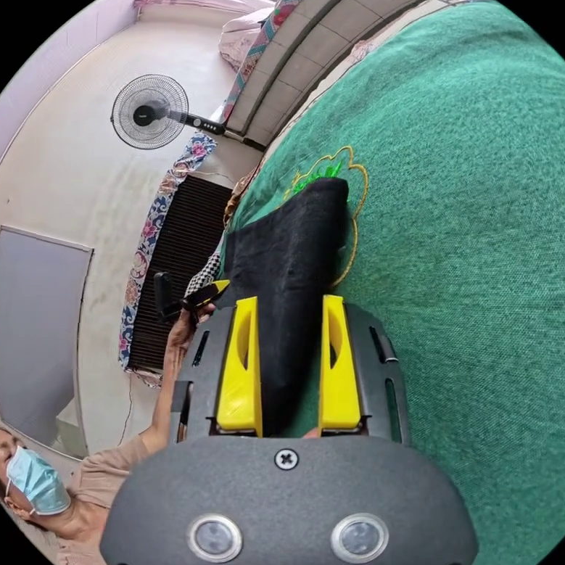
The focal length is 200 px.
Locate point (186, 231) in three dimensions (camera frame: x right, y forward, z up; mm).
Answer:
(-618, 1224, 338)

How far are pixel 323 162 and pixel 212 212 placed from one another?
1184mm

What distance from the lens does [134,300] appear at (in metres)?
1.08

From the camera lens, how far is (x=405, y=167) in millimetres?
121

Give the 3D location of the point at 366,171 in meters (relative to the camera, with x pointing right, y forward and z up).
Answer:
(0.076, 0.166, 0.104)

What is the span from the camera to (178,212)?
1.20 m

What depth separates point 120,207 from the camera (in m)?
1.13

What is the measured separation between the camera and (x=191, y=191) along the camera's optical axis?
1.23 m

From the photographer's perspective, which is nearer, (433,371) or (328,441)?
(328,441)

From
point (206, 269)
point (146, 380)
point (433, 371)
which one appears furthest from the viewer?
point (146, 380)

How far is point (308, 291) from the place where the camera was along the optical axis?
15.5 centimetres

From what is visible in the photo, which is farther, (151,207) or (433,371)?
(151,207)

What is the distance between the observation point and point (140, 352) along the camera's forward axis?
108.1cm

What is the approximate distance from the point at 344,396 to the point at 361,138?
24.5cm

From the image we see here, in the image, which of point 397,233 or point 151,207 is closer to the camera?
point 397,233

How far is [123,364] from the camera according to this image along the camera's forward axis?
38.97 inches

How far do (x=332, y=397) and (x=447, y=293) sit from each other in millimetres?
76

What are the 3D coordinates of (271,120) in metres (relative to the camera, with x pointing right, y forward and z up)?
(-0.090, 1.201, 1.139)

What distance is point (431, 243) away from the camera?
9.6 cm

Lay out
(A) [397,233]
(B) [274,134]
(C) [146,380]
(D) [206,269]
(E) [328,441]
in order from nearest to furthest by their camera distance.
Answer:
(E) [328,441] < (A) [397,233] < (D) [206,269] < (C) [146,380] < (B) [274,134]

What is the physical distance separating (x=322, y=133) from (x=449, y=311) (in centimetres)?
33.3

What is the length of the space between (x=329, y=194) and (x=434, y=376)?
0.494ft

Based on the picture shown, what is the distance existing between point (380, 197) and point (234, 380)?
15.8 centimetres
